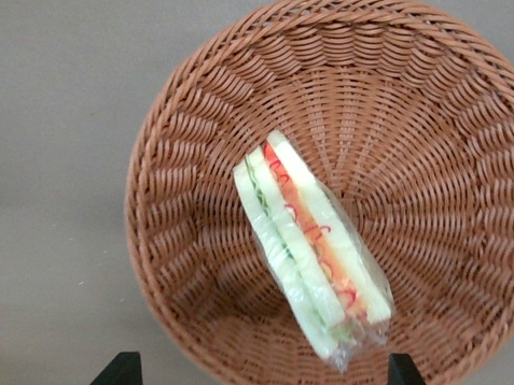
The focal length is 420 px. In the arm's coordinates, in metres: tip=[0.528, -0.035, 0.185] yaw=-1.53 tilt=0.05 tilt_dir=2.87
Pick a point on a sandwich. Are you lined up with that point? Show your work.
Sandwich: pixel (309, 248)
Where the gripper would land: (278, 291)
Gap right in the image ≈ 0.018 m
Gap up in the image ≈ 0.023 m
Image right, in the arm's axes = (cos(yaw), sin(yaw)) = (cos(-1.53), sin(-1.53)) = (0.041, -0.999)
Image up, in the arm's axes = (-sin(yaw), cos(yaw)) = (0.999, 0.041)
Move = gap right × image right + gap up × image up = 0.018 × (0.041, -0.999) + 0.023 × (0.999, 0.041) = (0.024, -0.017) m
New position = tip + move = (0.528, -0.035) + (0.024, -0.017) = (0.552, -0.052) m
Length of the move = √(0.024² + (-0.017)²) = 0.029 m
Lined up (within 0.02 m)? 0.029 ≥ 0.02, so no
